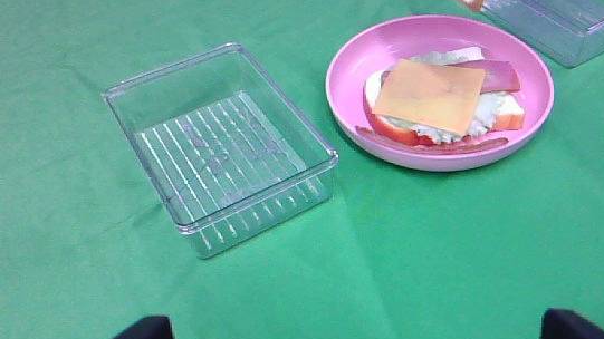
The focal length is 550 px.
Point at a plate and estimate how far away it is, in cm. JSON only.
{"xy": [375, 49], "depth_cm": 57.1}
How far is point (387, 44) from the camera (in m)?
0.576
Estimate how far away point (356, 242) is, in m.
0.436
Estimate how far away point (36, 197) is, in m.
0.473
